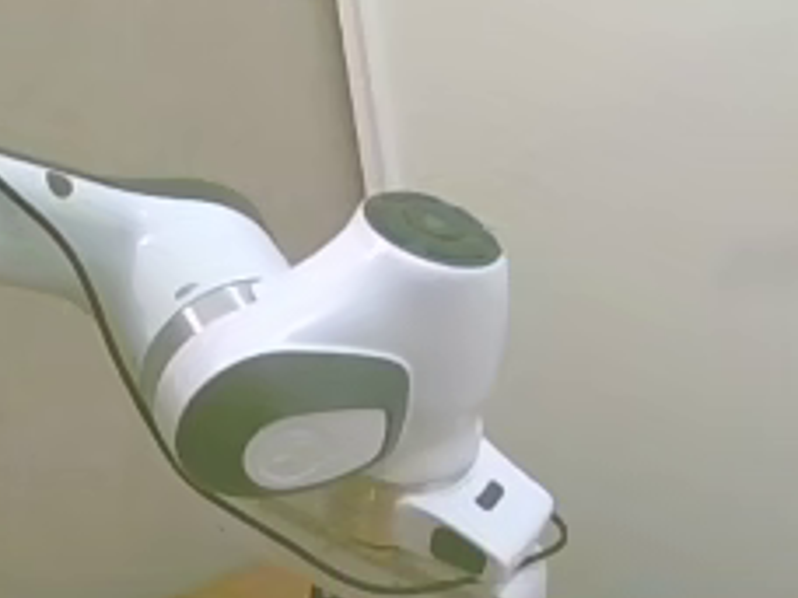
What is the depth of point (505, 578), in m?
0.707
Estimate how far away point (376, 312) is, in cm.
62.4
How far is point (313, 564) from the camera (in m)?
0.789
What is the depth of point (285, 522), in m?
0.782
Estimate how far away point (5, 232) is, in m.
0.617
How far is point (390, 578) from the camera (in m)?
0.766
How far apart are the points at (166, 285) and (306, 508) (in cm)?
18.0
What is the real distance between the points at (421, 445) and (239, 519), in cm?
16.5
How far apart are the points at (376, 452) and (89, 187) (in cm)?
18.4
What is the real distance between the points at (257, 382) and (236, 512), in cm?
21.5
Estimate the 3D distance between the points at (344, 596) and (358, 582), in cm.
2.8
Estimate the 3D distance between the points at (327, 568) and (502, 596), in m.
0.117
